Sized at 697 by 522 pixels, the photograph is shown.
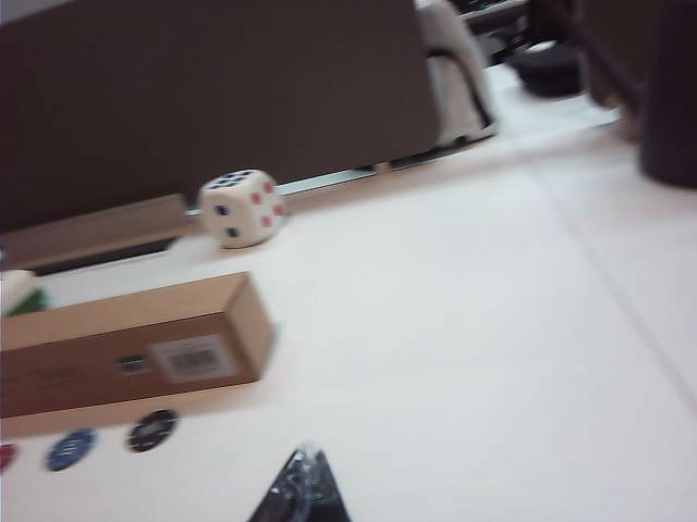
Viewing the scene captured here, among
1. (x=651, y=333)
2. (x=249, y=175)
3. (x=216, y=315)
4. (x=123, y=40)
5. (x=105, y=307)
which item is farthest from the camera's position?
(x=123, y=40)

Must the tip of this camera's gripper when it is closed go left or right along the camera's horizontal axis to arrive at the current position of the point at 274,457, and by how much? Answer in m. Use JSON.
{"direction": "left", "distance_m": 0.042}

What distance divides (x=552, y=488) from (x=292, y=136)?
24.18 inches

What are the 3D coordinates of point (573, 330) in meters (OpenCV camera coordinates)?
(0.151, 0.049, 0.344)

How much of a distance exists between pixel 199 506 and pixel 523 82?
3.100 ft

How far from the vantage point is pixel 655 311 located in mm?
338

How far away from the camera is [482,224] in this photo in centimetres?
52.5

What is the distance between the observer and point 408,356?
368 mm

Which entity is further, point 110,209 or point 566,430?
point 110,209

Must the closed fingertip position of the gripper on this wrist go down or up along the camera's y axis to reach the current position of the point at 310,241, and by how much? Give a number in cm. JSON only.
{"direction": "up", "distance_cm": 5.9}

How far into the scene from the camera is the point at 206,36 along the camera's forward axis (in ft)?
2.235

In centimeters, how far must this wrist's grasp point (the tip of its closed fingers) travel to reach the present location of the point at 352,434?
23.2

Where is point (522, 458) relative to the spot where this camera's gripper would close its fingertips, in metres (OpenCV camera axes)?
(0.098, 0.069, 0.170)

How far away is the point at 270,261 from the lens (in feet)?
1.936

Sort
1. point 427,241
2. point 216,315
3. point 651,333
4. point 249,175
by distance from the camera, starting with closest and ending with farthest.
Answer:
point 651,333
point 216,315
point 427,241
point 249,175

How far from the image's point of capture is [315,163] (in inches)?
30.20

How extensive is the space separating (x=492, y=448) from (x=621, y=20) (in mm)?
576

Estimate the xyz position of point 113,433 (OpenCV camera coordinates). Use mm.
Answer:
(-186, 134, 384)

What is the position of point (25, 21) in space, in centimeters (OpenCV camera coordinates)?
(-46.1, -33.4, 69.0)

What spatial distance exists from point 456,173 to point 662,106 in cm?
26.4

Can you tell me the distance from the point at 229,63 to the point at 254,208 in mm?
226

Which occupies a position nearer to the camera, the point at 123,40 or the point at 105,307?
the point at 105,307

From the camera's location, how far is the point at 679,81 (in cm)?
44.8

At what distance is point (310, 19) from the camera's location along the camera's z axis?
0.659 m

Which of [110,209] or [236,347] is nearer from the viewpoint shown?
[236,347]

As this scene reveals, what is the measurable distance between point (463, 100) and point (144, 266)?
0.524m

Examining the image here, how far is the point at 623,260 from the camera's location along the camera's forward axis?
40.2cm
